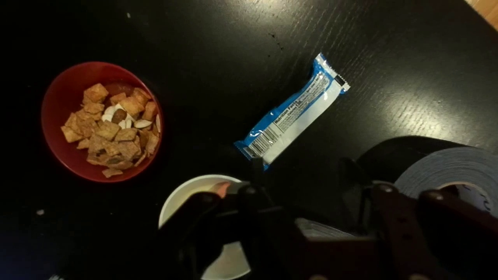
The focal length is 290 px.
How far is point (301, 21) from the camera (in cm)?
31.1
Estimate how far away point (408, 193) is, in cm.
28.3
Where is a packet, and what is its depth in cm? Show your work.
Location: (288, 119)
Edge pixels: (247, 158), (334, 71)
Size in pixels = sqrt((334 - 247)^2 + (158 - 71)^2) = 123 px
Real size: about 13.6 cm
Depth = focal length * real size / size in pixels = 290 * 13.6 / 123 = 32.1 cm
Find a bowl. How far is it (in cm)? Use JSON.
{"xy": [87, 74], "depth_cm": 29.0}
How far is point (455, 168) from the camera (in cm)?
28.2
